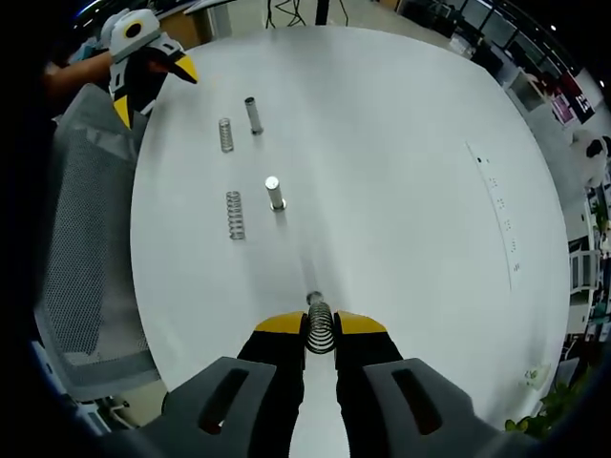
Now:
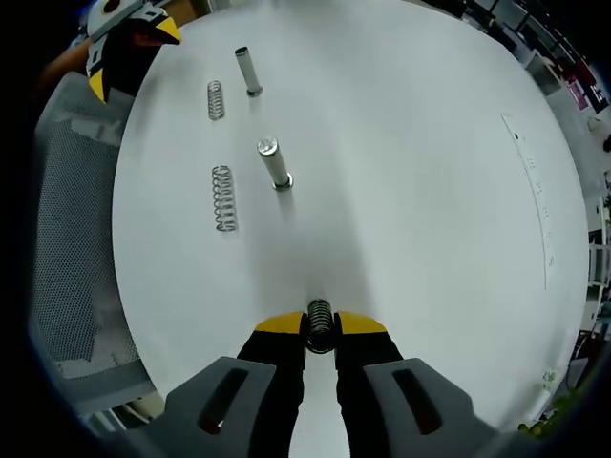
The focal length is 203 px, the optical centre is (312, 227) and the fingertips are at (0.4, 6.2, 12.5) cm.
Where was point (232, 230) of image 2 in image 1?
[241, 238]
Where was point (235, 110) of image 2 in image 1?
[241, 145]
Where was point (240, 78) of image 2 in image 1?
[245, 119]
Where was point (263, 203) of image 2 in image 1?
[264, 221]
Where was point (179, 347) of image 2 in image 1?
[189, 337]
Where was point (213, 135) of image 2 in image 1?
[224, 165]
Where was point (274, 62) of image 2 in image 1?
[273, 103]
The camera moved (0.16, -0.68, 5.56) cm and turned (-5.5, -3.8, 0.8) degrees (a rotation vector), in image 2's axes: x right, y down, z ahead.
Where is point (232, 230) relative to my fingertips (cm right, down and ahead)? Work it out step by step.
Same point in image 1: (241, 238)
Lens distortion: small
Without the rotation = (241, 238) rotated by (5.5, 3.8, -0.8) degrees = (256, 219)
Shift in x = 256 - 232 = 24 px
Pixels from centre = 256 - 312 = -56 px
Depth = (focal length × move right - pixels from centre × move ahead) / shift = (203 × 0.16 - (-56) × 5.56) / 24 = (32.48 - (-311.36)) / 24 = 343.84 / 24 = 14.3 cm
Right of the camera ≈ -5.9 cm
Down from the camera ≈ 0.2 cm
From the fingertips = (right, down, depth) - fingertips = (-5.9, 0.2, 14.3) - (0.4, 6.2, 12.5) = (-6.3, -6.0, 1.8) cm
Between the fingers? no
